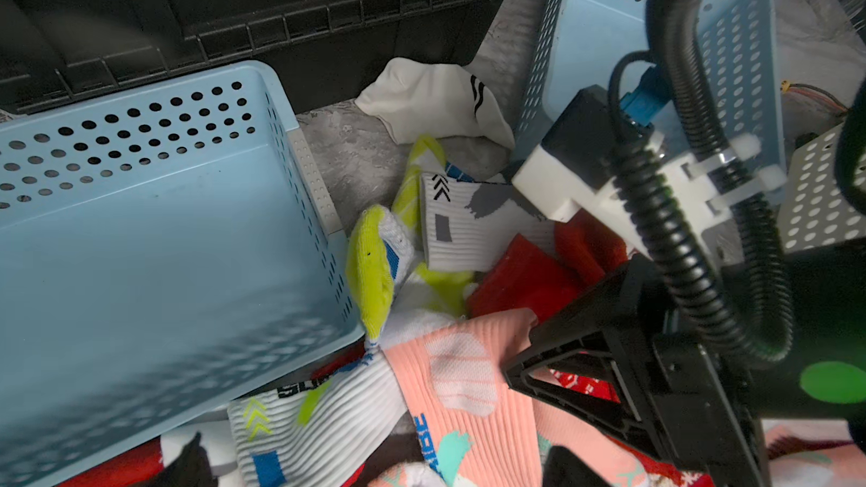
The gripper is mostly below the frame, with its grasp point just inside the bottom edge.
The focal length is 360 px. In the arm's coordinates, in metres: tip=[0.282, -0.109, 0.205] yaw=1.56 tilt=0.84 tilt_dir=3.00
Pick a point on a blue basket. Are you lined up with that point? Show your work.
Blue basket: at (107, 277)
Going straight down, the gripper lands at: (349, 435)
Gap right in the image ≈ -0.192 m
Gap up in the image ≈ 0.108 m
Image right, in the arm's axes = (cos(yaw), sin(yaw)) = (cos(1.56), sin(1.56)) = (0.011, 1.000)
Image up, in the arm's axes = (-sin(yaw), cos(yaw)) = (-1.000, 0.011)
Move = gap right × image right + gap up × image up = -0.192 × (0.011, 1.000) + 0.108 × (-1.000, 0.011) = (-0.110, -0.191) m
Target = tip + move = (0.282, -0.109) + (-0.110, -0.191) = (0.172, -0.300) m
Length of the move = √((-0.110)² + (-0.191)²) = 0.220 m
Lined up (within 0.02 m)? 0.220 ≥ 0.02, so no
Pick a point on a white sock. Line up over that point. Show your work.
White sock: at (475, 215)
Going straight down, the gripper lands at: (349, 435)
Gap right in the image ≈ 0.099 m
Gap up in the image ≈ 0.152 m
Image right, in the arm's axes = (cos(yaw), sin(yaw)) = (cos(1.56), sin(1.56)) = (0.011, 1.000)
Image up, in the arm's axes = (-sin(yaw), cos(yaw)) = (-1.000, 0.011)
Move = gap right × image right + gap up × image up = 0.099 × (0.011, 1.000) + 0.152 × (-1.000, 0.011) = (-0.151, 0.101) m
Target = tip + move = (0.282, -0.109) + (-0.151, 0.101) = (0.131, -0.008) m
Length of the move = √((-0.151)² + 0.101²) = 0.182 m
Lined up before the move (within 0.02 m)? 0.182 ≥ 0.02, so no
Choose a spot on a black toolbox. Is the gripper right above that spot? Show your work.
Black toolbox: at (57, 30)
Going straight down, the gripper lands at: (349, 435)
Gap right in the image ≈ -0.172 m
Gap up in the image ≈ 0.201 m
Image right, in the arm's axes = (cos(yaw), sin(yaw)) = (cos(1.56), sin(1.56)) = (0.011, 1.000)
Image up, in the arm's axes = (-sin(yaw), cos(yaw)) = (-1.000, 0.011)
Move = gap right × image right + gap up × image up = -0.172 × (0.011, 1.000) + 0.201 × (-1.000, 0.011) = (-0.203, -0.170) m
Target = tip + move = (0.282, -0.109) + (-0.203, -0.170) = (0.079, -0.279) m
Length of the move = √((-0.203)² + (-0.170)²) = 0.265 m
Lined up (within 0.02 m)? 0.265 ≥ 0.02, so no
